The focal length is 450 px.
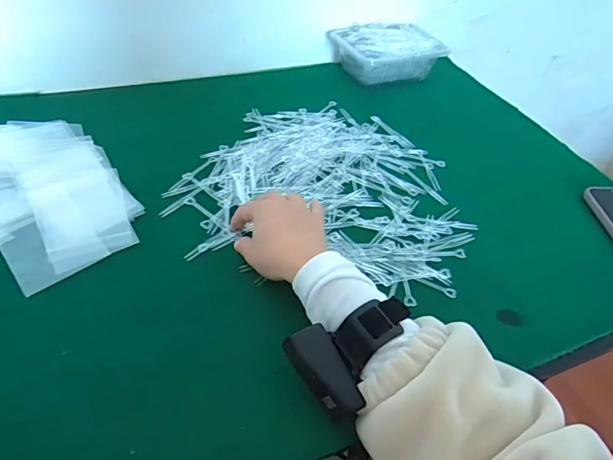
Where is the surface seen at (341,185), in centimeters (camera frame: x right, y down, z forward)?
(4.3, -5.6, 56.0)

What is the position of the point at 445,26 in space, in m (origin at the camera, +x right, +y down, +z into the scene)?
(0.376, -0.551, 1.221)

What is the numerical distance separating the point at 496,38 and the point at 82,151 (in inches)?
40.86

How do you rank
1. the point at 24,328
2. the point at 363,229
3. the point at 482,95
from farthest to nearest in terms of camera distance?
the point at 482,95 → the point at 363,229 → the point at 24,328

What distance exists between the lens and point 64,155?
0.53 m

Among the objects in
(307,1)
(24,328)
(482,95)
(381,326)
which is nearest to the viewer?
(381,326)

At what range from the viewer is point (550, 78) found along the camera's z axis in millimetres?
1113

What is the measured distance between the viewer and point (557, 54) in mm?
1067

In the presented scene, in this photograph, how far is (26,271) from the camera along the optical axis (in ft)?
1.41

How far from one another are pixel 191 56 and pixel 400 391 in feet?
3.07

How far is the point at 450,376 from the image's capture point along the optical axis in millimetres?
311

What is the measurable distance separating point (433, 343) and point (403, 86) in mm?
572

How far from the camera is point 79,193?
1.631 ft

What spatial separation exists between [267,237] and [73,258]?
199 mm

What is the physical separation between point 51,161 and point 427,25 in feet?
3.53

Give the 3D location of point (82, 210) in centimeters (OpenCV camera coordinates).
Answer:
(-24.0, -2.1, 48.2)

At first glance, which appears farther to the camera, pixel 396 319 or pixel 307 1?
pixel 307 1

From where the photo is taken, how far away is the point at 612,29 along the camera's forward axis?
40.46 inches

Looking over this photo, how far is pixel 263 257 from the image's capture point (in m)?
0.41

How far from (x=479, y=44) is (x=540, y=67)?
0.552 ft

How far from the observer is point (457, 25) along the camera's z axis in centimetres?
119.6

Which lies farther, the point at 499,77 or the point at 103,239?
the point at 499,77

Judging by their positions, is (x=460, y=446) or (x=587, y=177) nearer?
(x=460, y=446)
